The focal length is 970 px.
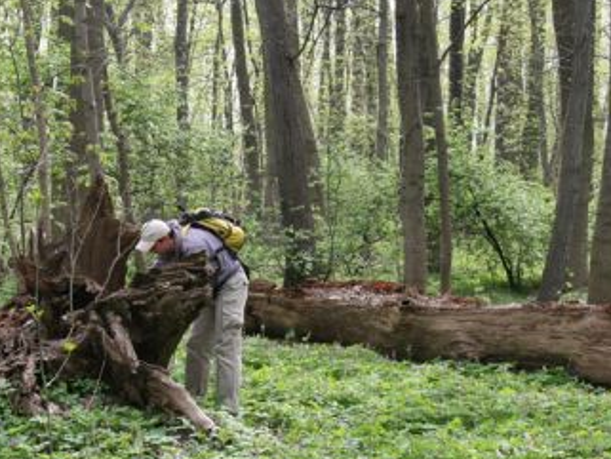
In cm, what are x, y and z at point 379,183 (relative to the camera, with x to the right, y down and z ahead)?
(137, -85, 1805)

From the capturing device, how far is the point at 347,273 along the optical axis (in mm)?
17023

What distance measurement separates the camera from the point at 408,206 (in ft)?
43.7

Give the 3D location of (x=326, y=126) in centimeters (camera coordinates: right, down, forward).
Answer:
(66, -327, 3082)

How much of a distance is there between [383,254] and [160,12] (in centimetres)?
2494

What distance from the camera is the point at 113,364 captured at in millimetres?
7822

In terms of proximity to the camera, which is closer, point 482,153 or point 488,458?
point 488,458

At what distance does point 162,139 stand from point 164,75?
1.70 meters

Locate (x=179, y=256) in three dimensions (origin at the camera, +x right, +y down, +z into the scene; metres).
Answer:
(-1.08, 0.23, 8.29)

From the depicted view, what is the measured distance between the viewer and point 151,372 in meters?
7.75

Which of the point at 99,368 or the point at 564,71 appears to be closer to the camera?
the point at 99,368

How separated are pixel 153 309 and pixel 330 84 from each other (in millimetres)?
26779

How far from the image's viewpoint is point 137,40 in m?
30.4

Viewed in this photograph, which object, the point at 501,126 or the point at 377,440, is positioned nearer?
the point at 377,440

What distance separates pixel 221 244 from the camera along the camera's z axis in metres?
8.33

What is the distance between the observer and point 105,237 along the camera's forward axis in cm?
857

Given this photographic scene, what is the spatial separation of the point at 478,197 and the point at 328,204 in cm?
271

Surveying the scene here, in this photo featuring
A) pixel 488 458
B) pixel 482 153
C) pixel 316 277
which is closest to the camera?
pixel 488 458

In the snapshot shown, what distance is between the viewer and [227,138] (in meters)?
20.1

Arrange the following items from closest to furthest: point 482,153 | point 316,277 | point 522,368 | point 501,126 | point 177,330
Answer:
point 177,330 → point 522,368 → point 316,277 → point 482,153 → point 501,126

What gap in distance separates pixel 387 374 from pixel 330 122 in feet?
72.5

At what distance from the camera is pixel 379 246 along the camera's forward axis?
58.5 feet

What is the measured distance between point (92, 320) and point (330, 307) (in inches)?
186
